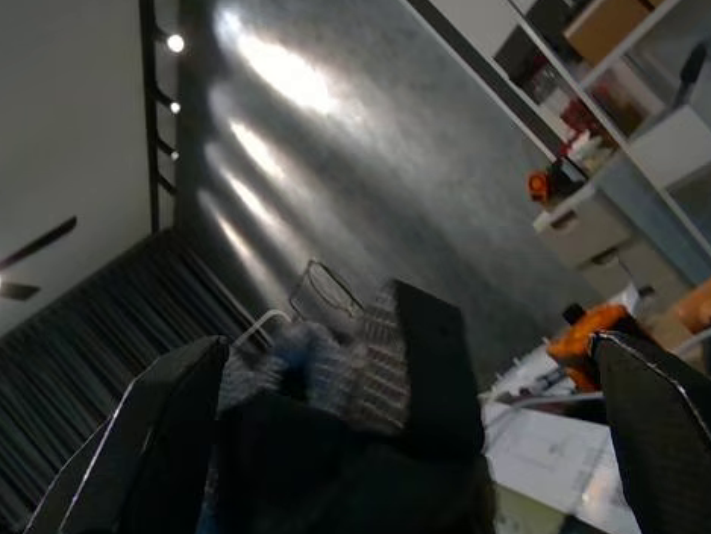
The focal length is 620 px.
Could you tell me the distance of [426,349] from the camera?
12.1 centimetres

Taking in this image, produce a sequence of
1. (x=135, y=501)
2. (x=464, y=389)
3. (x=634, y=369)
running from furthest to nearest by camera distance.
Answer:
(x=464, y=389) > (x=634, y=369) > (x=135, y=501)

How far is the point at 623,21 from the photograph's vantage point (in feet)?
4.208

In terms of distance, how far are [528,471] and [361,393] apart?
322 mm

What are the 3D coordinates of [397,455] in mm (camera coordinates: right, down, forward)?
(7, 31, 103)

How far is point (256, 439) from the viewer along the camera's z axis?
0.356 ft

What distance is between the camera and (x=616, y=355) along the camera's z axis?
9.9 centimetres

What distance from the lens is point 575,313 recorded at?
57.5 cm

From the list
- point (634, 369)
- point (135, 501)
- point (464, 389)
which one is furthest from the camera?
point (464, 389)

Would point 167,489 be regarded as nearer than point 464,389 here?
Yes

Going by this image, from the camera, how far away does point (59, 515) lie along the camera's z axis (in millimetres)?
67

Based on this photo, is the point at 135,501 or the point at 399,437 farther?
the point at 399,437

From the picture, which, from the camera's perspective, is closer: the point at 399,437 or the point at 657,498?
the point at 657,498

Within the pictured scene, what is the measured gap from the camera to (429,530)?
98mm

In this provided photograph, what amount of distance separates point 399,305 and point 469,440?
0.031 metres

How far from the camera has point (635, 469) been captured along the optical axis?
0.297 ft

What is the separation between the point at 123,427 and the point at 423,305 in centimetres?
7.2

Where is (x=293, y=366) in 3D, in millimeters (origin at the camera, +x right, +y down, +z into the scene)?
(-14, 21, 133)

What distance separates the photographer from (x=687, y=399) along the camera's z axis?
7.7 centimetres

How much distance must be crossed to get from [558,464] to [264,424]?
12.25 inches

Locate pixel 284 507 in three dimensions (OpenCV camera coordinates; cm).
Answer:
(-1.2, 3.8, 9.9)
